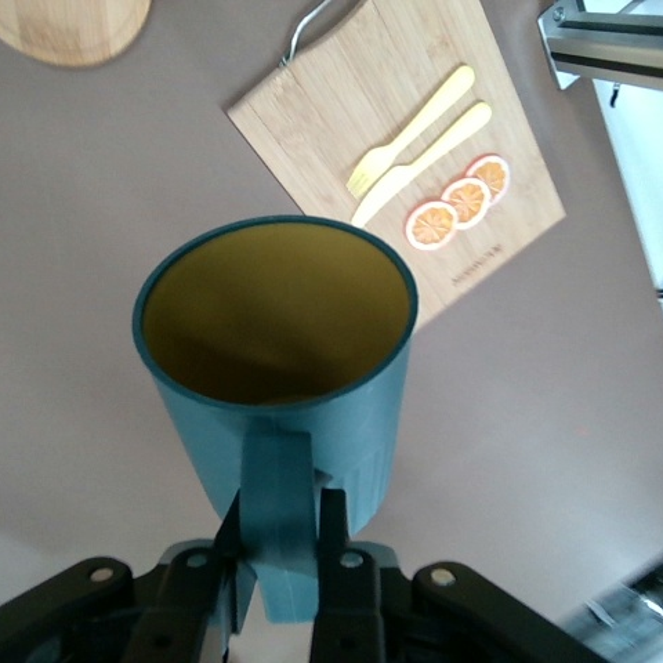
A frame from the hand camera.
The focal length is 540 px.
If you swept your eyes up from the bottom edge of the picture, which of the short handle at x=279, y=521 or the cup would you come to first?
The short handle

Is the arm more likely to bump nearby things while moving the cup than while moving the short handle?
Yes

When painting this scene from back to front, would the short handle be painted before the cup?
No

